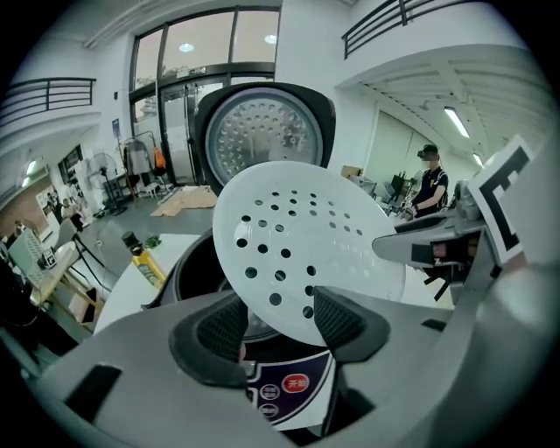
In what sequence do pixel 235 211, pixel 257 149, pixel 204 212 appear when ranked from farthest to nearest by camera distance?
pixel 204 212 → pixel 257 149 → pixel 235 211

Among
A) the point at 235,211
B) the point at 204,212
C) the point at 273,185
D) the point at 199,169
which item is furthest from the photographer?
the point at 199,169

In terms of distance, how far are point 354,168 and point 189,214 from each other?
3654mm

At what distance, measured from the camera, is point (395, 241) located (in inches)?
4.37

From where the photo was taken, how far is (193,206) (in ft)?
7.186

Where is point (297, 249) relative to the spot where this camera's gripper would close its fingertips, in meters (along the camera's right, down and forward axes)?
(0.008, -0.028, 0.017)

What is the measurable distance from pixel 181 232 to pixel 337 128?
3.462 meters

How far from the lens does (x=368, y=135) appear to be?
2408mm

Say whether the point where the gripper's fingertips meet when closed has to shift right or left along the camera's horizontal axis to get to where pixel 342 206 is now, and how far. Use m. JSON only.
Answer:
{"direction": "right", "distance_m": 0.070}

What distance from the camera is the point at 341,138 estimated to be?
2455mm

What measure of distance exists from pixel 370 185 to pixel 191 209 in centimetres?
369.2

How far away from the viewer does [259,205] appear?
0.459 feet

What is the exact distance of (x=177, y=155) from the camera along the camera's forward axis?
240.1 centimetres

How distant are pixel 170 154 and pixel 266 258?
12.455 ft

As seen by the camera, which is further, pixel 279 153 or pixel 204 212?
pixel 204 212

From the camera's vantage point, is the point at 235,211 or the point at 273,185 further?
the point at 273,185

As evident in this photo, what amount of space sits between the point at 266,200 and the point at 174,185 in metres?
3.884

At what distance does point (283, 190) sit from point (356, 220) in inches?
3.85

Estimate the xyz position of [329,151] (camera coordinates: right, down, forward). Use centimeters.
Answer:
(8.7, -13.0, 21.4)

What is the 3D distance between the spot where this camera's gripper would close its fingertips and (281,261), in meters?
0.022

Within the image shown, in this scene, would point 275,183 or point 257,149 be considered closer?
point 275,183

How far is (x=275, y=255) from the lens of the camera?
0.395 feet

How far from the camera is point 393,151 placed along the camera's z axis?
8.818 feet

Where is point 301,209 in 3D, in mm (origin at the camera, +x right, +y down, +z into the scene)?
(23, -16, 150)

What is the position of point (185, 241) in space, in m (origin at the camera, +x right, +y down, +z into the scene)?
(-0.395, 0.073, 0.479)

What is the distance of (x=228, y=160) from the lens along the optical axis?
0.249 metres
